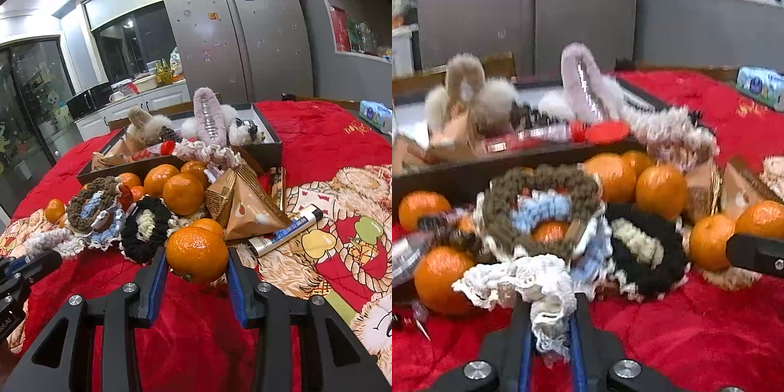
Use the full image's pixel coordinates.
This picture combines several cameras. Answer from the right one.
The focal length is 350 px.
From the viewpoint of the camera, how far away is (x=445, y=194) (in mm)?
236

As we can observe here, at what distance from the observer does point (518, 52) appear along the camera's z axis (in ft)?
4.047

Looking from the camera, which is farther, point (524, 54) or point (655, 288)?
point (524, 54)

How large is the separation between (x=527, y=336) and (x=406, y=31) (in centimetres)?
168.1

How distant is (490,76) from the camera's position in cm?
71.1

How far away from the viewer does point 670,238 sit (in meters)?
0.209

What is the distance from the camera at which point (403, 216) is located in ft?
0.675

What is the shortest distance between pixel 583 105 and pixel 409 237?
0.228 m

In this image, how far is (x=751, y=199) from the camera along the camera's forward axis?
23.6 centimetres

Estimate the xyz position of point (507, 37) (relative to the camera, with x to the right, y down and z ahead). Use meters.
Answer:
(-0.288, -0.602, 1.186)

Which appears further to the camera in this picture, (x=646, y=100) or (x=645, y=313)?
(x=646, y=100)

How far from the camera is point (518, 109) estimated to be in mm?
329

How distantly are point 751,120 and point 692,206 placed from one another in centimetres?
32.5

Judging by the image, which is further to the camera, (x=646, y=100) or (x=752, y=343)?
(x=646, y=100)

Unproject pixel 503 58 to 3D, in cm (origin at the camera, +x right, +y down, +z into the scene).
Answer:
(-17.8, -30.4, 70.2)

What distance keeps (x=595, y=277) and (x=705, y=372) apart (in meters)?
0.078

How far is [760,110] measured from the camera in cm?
54.3
